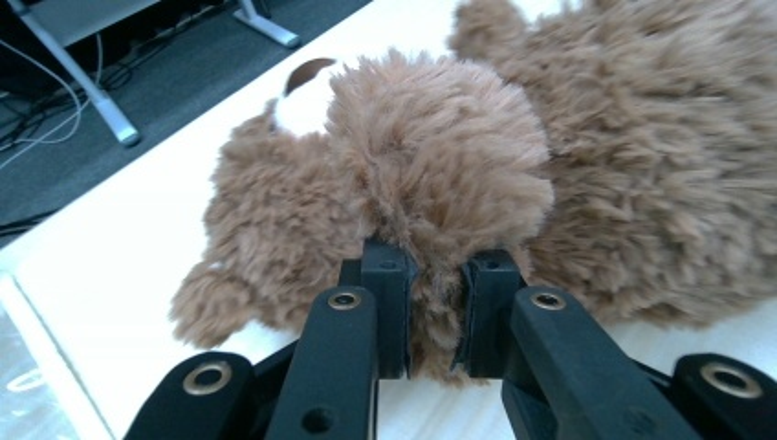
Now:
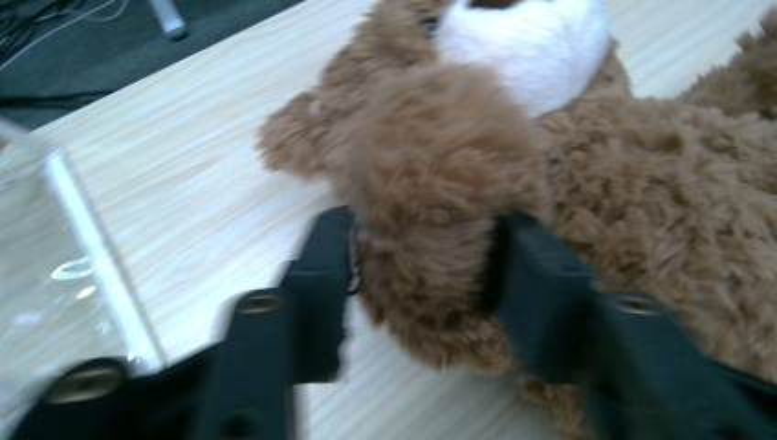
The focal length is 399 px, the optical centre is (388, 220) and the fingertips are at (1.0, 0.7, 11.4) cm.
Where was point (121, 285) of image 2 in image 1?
[76, 385]
